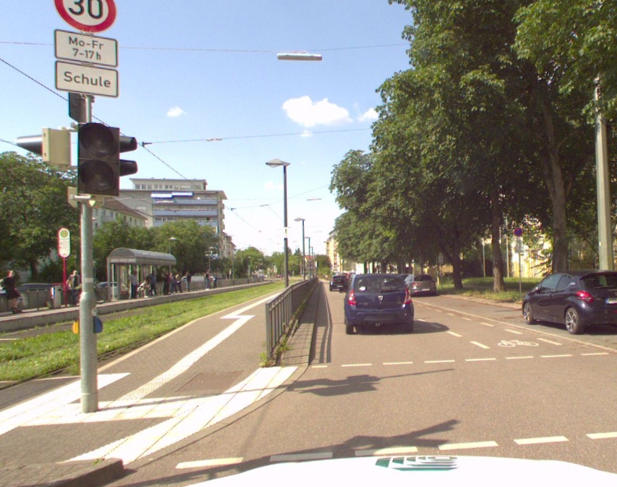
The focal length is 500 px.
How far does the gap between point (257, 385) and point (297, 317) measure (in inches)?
314

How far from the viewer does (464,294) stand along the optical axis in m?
28.6

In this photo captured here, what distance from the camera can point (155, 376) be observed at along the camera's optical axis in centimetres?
795

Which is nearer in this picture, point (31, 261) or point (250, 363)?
point (250, 363)

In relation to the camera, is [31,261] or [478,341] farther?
[31,261]

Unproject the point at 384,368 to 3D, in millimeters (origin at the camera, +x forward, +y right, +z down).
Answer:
(7611, 1217, 1896)

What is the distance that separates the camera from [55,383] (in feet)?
26.2

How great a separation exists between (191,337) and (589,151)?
54.3ft

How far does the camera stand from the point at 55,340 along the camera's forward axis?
13857 mm

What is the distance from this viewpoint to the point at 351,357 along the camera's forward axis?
8.86 meters

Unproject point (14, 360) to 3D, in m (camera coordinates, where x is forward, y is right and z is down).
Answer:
(10.52, -5.23, 2.16)

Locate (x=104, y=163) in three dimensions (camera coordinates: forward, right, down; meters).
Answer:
(5.92, -2.06, -0.83)

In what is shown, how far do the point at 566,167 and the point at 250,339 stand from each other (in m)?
16.4

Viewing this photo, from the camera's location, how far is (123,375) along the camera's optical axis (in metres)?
8.28

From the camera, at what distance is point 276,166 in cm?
1543

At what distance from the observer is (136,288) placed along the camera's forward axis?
34239 mm

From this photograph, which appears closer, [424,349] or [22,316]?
[424,349]

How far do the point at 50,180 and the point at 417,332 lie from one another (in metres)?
44.7

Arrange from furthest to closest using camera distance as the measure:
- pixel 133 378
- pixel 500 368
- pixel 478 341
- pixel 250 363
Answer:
pixel 478 341 → pixel 250 363 → pixel 133 378 → pixel 500 368

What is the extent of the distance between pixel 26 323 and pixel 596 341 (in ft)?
59.1

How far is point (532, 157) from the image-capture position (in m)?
24.5

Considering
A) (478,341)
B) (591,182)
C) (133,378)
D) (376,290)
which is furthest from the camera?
(591,182)

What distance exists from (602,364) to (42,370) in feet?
29.7
